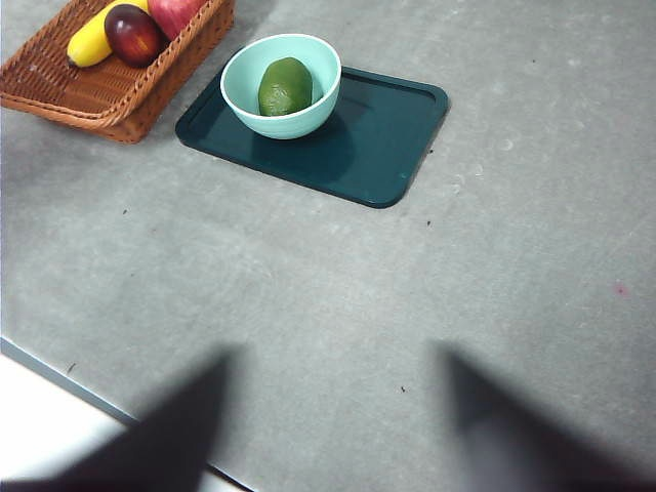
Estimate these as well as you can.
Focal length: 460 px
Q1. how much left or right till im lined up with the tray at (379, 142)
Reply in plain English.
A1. The sideways correction needed to align the end effector with the tray at (379, 142) is 4.4 centimeters to the right.

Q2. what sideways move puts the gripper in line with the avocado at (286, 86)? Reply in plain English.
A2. The lateral move that lines the hand up with the avocado at (286, 86) is 4.9 centimeters to the left.

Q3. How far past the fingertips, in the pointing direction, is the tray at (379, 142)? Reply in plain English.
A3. The fingertips would come level with the tray at (379, 142) after a forward move of 37.2 centimeters.

